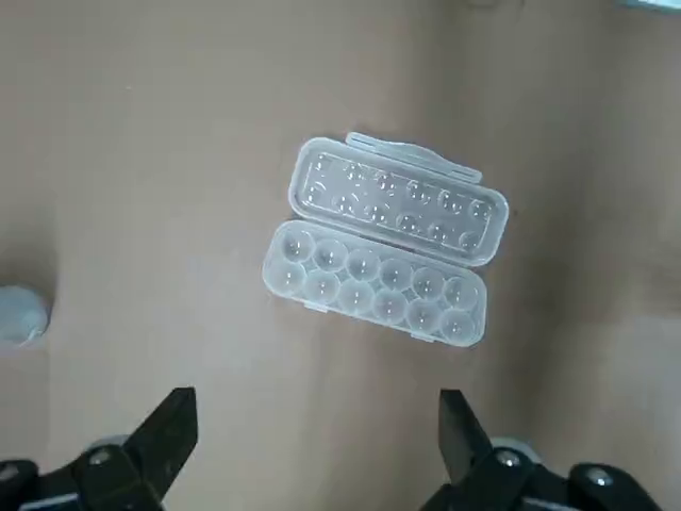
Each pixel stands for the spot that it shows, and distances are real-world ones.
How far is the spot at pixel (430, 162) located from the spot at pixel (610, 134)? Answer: About 26.6 centimeters apart.
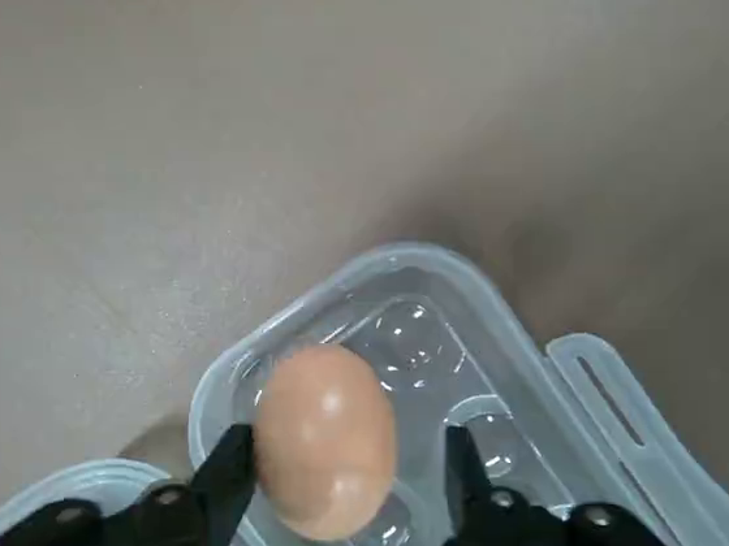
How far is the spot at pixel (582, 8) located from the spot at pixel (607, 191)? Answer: About 6.2 centimeters apart.
